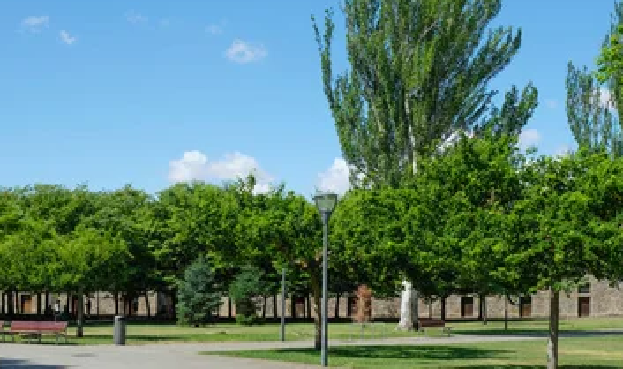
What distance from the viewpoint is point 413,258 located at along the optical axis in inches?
775

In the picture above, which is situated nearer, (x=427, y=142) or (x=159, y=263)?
(x=427, y=142)

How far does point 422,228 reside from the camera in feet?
64.8

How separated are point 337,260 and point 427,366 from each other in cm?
449

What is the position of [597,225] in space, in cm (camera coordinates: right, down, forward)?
(539, 77, 1726)

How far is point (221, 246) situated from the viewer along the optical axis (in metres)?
26.8

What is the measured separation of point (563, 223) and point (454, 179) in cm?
275

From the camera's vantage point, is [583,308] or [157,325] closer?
[157,325]

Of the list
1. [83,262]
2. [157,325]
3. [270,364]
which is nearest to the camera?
[270,364]

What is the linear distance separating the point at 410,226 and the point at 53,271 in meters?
21.0

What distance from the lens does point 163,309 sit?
72161 millimetres

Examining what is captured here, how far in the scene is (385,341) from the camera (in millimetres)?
35740

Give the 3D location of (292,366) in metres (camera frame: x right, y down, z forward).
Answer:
(-0.49, 4.60, 23.28)

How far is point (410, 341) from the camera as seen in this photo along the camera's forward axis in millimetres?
35937

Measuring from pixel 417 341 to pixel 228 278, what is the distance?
29.3 m

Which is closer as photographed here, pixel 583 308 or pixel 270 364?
pixel 270 364

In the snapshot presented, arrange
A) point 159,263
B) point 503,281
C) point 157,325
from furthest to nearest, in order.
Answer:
point 159,263 → point 157,325 → point 503,281

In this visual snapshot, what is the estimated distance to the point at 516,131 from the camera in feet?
135

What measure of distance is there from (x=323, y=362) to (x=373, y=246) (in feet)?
12.2

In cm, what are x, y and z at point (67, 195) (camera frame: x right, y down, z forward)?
(-1838, 81, 7005)

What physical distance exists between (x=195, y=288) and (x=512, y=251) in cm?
4201

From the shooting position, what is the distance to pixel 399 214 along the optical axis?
2239 cm

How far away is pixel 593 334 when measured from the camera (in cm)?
4470
